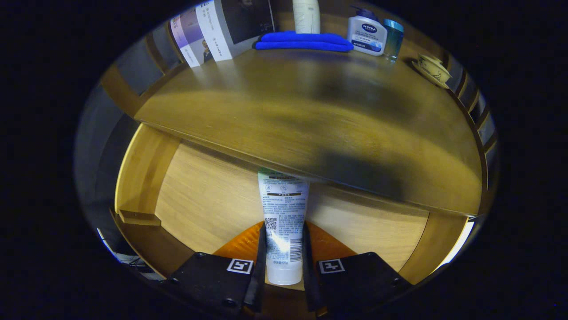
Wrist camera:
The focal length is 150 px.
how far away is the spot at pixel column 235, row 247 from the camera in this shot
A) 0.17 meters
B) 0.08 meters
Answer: B)
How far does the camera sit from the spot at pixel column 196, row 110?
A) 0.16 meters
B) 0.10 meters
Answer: B)
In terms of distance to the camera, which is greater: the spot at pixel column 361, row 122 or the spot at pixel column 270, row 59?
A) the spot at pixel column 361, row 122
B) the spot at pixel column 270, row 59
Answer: B)
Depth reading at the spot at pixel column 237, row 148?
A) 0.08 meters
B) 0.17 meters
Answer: A)
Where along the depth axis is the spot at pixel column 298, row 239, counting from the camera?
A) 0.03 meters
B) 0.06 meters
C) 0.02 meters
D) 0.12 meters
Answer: D)
